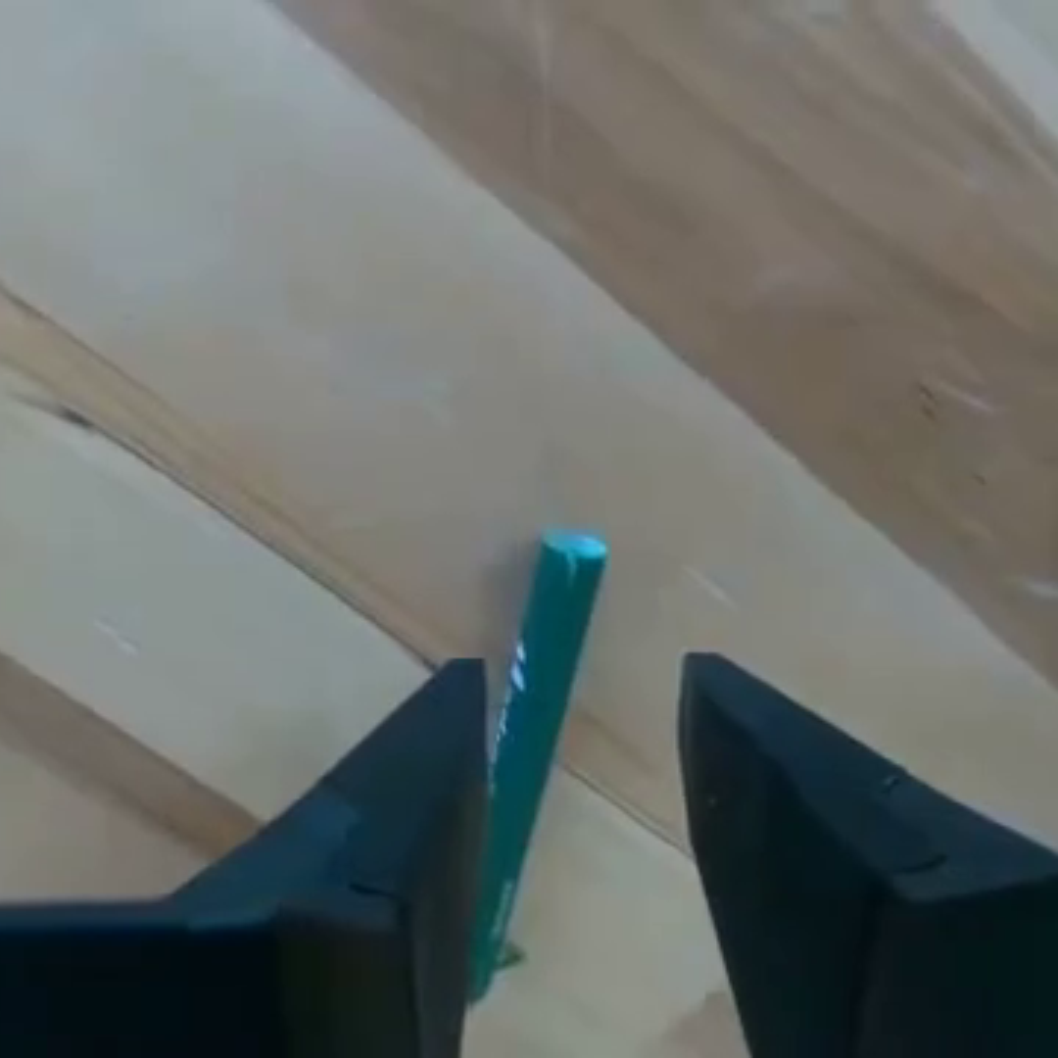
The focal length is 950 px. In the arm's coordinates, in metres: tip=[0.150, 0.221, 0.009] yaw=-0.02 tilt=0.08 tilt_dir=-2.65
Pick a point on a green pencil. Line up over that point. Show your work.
Green pencil: at (542, 662)
Where the gripper would land: (581, 624)
Error right in the picture ≈ -0.005 m
Error up in the picture ≈ -0.006 m
Picture right, in the arm's axes = (cos(yaw), sin(yaw)) = (cos(-0.02), sin(-0.02)) = (1.000, -0.020)
Picture up, in the arm's axes = (-sin(yaw), cos(yaw)) = (0.020, 1.000)
Move = error right × picture right + error up × picture up = -0.005 × (1.000, -0.020) + (-0.006) × (0.020, 1.000) = (-0.005, -0.006) m
New position = tip + move = (0.150, 0.221) + (-0.005, -0.006) = (0.145, 0.215) m
Distance to move = √((-0.005)² + (-0.006)²) = 0.008 m
Lined up already (within 0.02 m)? 0.008 < 0.02, so yes
